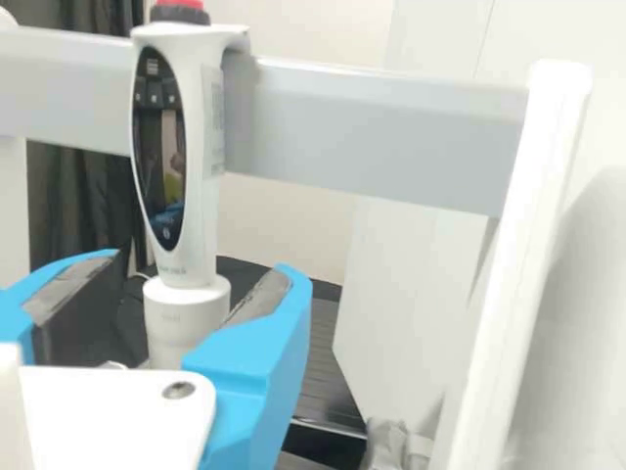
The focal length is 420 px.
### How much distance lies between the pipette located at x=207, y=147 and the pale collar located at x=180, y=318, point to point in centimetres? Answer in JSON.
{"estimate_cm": 7.0}

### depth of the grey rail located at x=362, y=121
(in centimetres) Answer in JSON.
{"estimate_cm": 17.6}

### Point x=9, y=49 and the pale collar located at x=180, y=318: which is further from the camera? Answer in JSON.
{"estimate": "point x=9, y=49"}

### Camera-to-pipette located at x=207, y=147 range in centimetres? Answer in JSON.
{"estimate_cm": 16.2}

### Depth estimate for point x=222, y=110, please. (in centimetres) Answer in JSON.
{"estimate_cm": 17.7}

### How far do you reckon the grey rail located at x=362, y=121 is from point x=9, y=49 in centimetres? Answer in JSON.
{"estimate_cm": 17.6}

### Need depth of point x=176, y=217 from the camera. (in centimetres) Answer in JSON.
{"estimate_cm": 16.5}

